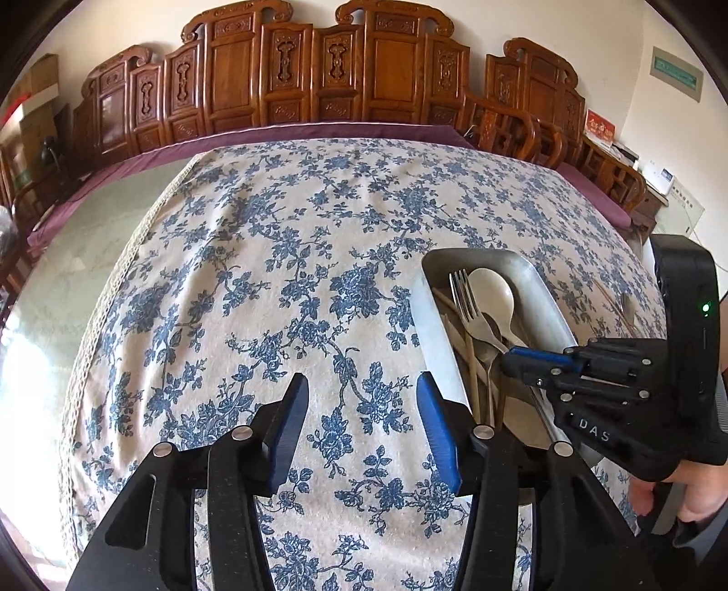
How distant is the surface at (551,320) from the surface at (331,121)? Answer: 118.8 centimetres
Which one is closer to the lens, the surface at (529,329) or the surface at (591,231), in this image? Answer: The nearer one is the surface at (529,329).
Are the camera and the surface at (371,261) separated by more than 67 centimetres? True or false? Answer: False
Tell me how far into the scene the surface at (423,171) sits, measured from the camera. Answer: It's about 45.4 centimetres away.
